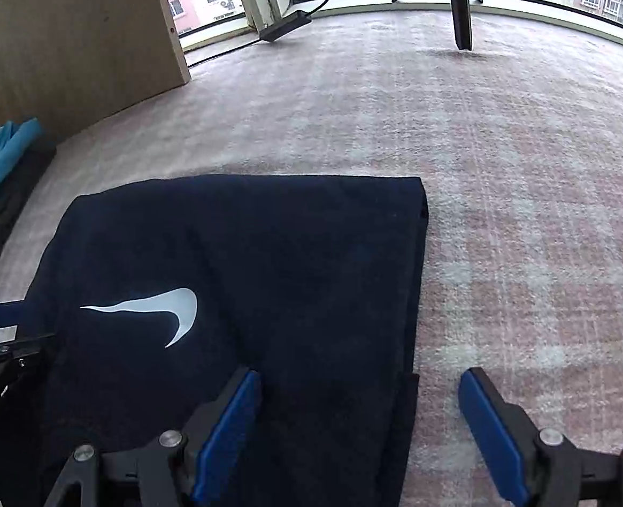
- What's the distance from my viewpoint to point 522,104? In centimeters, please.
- Roughly 19.4 cm.
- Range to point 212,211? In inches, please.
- Around 7.0 in.
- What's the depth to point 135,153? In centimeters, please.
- I'd estimate 28.9 cm.
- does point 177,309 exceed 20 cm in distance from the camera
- Nope.
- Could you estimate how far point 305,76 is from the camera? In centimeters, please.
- Estimated at 27.5 cm.
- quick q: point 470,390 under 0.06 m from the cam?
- Nope.
